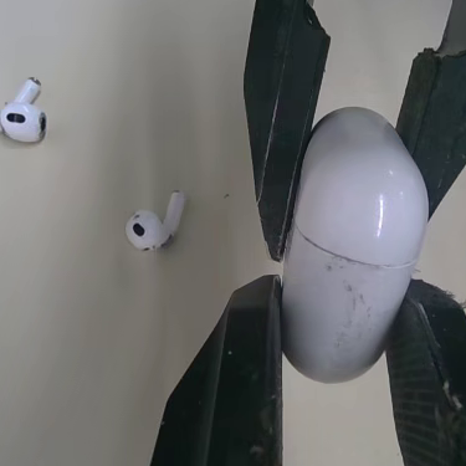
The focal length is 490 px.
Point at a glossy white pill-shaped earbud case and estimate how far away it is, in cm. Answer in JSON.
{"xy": [353, 241], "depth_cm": 7.2}
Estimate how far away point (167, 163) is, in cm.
21.4
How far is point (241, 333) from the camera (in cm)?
7.1
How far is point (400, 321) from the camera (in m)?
0.078
